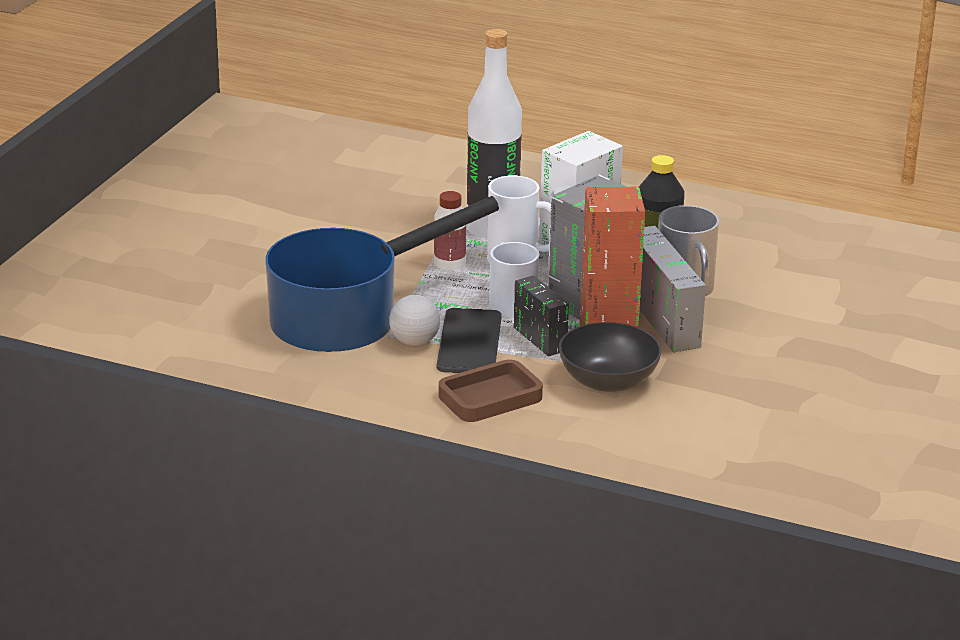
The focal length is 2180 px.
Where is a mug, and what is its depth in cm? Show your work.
Pixel: (510, 270)
Opposite edges: (513, 316), (514, 242)
Size in the image = sqrt((514 - 513)^2 + (316 - 242)^2) = 74 px
Physical size: about 10.3 cm
Distance = focal length * physical size / size in the image = 2180 * 10.3 / 74 = 303.4 cm
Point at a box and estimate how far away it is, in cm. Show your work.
Pixel: (612, 255)
Opposite edges: (610, 321), (615, 187)
Size in the image = sqrt((615 - 610)^2 + (321 - 187)^2) = 134 px
Physical size: about 17.5 cm
Distance = focal length * physical size / size in the image = 2180 * 17.5 / 134 = 284.7 cm
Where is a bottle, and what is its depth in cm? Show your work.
Pixel: (492, 128)
Opposite edges: (493, 179), (497, 29)
Size in the image = sqrt((497 - 493)^2 + (179 - 29)^2) = 150 px
Physical size: about 21.4 cm
Distance = focal length * physical size / size in the image = 2180 * 21.4 / 150 = 311.0 cm
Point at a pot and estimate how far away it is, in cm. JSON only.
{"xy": [340, 267], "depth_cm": 297.3}
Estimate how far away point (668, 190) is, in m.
2.997
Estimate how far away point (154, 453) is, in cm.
238.5
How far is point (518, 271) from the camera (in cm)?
290.0
